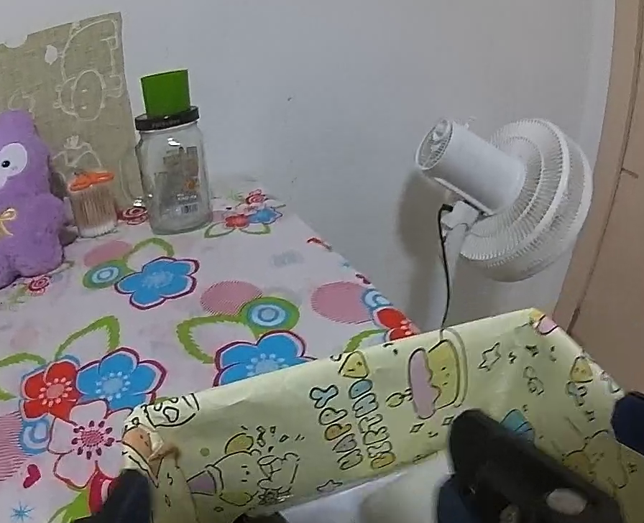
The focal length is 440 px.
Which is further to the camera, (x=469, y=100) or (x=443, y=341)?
(x=469, y=100)

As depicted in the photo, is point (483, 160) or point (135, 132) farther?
point (483, 160)

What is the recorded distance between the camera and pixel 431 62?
72.2 cm

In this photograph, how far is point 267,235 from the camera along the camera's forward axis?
0.494 m

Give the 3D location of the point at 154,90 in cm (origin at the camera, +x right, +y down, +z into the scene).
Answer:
(-17.5, -19.5, 43.7)

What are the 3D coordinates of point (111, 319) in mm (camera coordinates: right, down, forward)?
(-187, 45, 360)

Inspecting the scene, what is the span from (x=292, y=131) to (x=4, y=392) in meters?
0.543

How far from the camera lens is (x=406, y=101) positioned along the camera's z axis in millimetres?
738

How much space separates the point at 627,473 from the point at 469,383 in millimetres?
90

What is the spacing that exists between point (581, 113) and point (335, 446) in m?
1.109

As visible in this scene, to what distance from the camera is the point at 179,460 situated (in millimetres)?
152

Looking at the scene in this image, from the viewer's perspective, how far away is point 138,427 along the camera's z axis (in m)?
0.137

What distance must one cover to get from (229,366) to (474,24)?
76.1cm

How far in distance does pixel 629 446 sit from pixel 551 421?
0.239 feet

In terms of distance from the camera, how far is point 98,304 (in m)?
0.381

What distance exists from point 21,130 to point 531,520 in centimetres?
60.2

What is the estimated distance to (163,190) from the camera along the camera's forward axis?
47.5 centimetres

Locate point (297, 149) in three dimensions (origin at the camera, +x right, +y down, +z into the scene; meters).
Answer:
(-0.036, -0.181, 0.693)

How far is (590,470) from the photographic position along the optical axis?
0.160 m

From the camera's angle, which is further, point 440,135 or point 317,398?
point 440,135

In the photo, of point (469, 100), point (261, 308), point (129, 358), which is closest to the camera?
point (129, 358)

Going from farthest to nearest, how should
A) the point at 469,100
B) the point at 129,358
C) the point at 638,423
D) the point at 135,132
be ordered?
the point at 469,100 → the point at 135,132 → the point at 129,358 → the point at 638,423

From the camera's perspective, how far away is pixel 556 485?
6.8 centimetres
